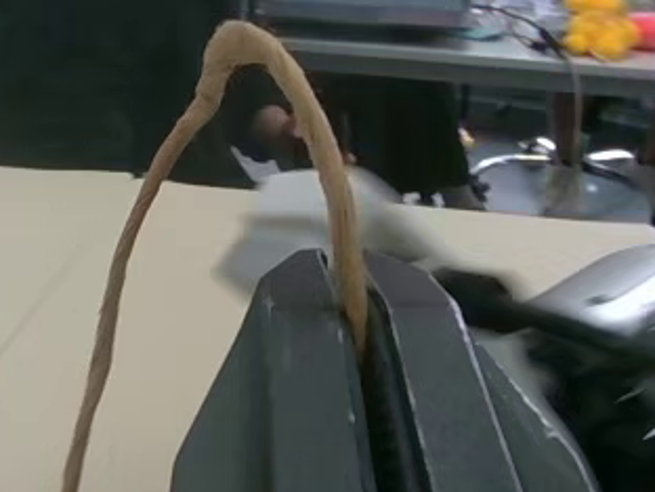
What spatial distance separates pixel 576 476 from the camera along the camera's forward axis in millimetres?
66

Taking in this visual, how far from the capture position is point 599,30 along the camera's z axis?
1159mm

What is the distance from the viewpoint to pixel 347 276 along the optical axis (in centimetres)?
8.0

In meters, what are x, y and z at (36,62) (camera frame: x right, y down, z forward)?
(-0.307, -0.195, 0.842)

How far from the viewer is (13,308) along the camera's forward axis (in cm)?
52.0

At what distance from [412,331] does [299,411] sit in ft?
0.047

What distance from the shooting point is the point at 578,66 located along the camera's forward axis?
113.3cm

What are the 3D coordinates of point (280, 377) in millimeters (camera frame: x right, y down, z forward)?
(-4, 11, 69)

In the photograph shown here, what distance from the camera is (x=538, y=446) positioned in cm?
6.7

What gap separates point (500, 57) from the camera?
1152mm

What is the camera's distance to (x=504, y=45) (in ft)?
3.936

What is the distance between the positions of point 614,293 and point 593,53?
1004 mm

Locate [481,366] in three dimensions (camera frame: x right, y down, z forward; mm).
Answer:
(13, 10, 73)

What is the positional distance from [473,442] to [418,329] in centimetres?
1.3

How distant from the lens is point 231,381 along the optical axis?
0.240ft
